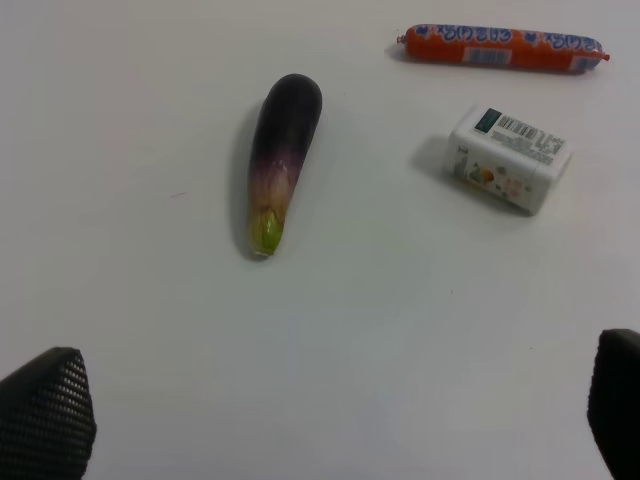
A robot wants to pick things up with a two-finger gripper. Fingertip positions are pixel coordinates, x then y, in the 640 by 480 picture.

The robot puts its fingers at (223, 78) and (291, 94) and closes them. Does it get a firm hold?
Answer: No

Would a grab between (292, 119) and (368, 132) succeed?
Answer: No

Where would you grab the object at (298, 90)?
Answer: [[238, 159], [316, 173]]

